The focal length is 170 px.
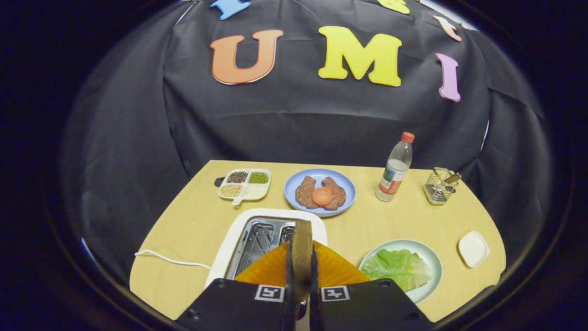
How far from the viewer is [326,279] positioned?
0.074 meters

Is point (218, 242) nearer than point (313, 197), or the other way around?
point (218, 242)

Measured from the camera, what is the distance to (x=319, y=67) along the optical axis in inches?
21.88

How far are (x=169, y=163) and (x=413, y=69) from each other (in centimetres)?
128.9

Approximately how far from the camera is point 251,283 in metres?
0.063

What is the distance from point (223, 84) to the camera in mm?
590

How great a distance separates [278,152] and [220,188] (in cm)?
34.7

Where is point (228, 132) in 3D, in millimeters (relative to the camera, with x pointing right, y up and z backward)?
(-302, 172, -706)

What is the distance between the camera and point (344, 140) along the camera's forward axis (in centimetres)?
69.8

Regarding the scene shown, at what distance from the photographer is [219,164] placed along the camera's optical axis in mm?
689

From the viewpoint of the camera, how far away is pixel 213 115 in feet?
2.166

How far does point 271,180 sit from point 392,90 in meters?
0.663

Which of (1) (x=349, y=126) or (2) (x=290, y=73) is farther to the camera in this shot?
(1) (x=349, y=126)

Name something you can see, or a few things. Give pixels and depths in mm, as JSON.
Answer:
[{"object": "bottle", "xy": [395, 168], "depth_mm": 378}, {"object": "leafy greens", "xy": [396, 267], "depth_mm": 213}, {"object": "toaster", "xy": [256, 240], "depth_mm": 182}, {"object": "worktop", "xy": [373, 224], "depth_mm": 361}]

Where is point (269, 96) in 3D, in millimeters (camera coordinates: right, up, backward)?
(-105, 329, -627)

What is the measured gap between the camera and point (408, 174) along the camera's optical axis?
0.580 meters

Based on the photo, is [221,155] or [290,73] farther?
[221,155]

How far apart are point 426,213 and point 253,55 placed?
929 millimetres
